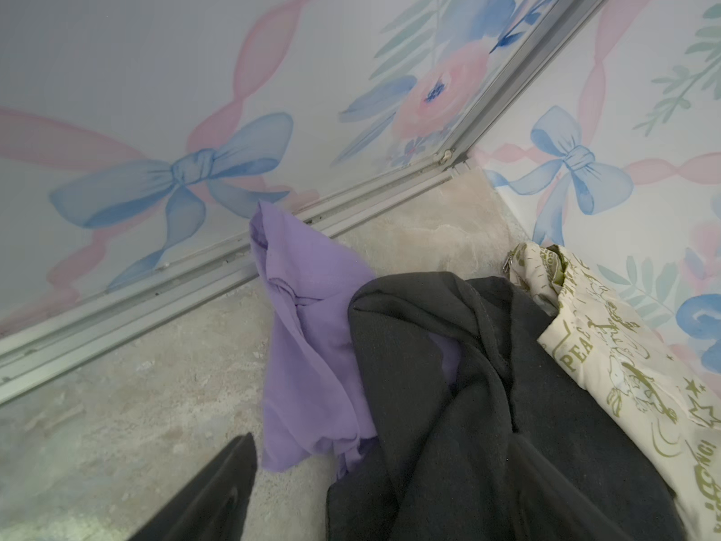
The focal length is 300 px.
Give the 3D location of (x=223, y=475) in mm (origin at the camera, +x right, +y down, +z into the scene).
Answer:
(-34, 48, 76)

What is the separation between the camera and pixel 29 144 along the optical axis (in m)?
0.135

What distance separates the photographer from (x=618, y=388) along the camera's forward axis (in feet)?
0.646

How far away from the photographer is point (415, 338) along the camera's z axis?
227 mm

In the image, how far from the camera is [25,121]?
12.7 cm

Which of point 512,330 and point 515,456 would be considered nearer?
point 515,456

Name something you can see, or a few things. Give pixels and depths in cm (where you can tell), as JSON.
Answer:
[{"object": "cloth", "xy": [309, 337]}, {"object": "dark garment", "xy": [467, 398], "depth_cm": 20.1}, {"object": "rail", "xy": [140, 300], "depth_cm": 25.7}]

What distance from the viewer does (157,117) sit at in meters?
0.158

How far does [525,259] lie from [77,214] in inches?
14.91

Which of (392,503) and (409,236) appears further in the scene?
(409,236)

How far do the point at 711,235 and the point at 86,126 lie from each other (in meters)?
0.532

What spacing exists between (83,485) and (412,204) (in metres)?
0.350

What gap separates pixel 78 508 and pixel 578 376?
0.322 m

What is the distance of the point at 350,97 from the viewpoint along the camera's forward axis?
24.3 cm

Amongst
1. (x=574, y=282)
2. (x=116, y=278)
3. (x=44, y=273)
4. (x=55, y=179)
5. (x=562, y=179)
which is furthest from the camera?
(x=562, y=179)

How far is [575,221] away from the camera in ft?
1.322

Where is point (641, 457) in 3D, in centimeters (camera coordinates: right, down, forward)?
(18.3, 11.3, 18.2)

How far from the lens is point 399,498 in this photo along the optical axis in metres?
0.182
